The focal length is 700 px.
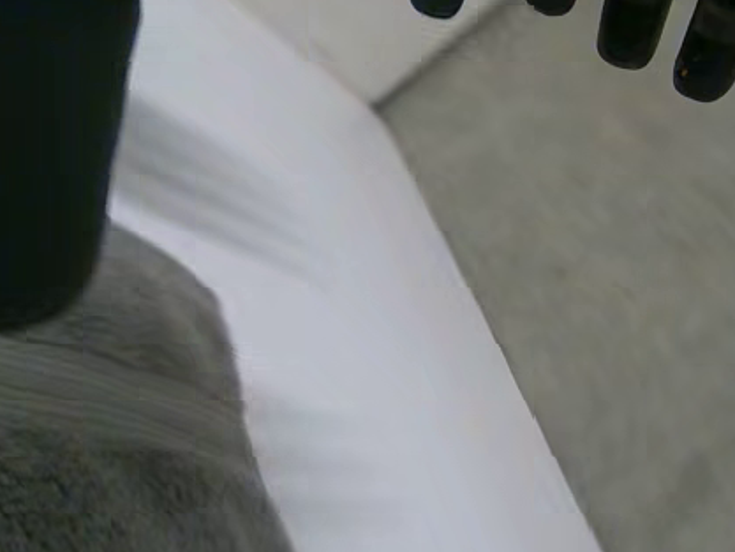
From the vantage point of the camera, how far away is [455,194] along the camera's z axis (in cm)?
82.6

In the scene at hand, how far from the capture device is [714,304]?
615 mm

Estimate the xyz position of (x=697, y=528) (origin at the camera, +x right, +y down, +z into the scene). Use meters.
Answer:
(0.280, 0.214, 0.575)

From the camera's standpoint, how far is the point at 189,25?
60.5 cm

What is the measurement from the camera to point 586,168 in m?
0.73

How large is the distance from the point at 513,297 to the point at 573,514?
22.9cm

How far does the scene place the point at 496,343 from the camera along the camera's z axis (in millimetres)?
733

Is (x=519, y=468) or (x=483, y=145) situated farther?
(x=483, y=145)

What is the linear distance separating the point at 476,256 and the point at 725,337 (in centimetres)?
27.8

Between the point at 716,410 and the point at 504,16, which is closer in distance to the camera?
the point at 716,410

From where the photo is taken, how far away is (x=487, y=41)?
86.4cm

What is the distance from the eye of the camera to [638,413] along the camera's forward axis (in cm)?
62.9

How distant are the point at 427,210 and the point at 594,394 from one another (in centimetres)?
29.8

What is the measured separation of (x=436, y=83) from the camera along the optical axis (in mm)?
895

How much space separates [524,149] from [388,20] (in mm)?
228

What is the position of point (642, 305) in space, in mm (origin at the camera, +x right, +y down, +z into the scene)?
(266, 29, 655)

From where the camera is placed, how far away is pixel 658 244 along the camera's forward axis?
2.171ft

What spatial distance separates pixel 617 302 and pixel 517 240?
0.14m

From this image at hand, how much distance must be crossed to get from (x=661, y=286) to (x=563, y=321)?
0.340 feet

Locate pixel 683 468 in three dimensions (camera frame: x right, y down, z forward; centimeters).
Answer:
(27.6, 16.8, 59.4)

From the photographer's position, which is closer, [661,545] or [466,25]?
[661,545]
